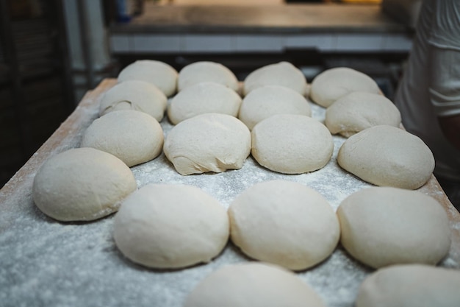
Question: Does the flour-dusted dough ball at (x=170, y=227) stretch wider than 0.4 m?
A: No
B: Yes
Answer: A

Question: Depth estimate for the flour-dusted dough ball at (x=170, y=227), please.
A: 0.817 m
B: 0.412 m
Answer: A

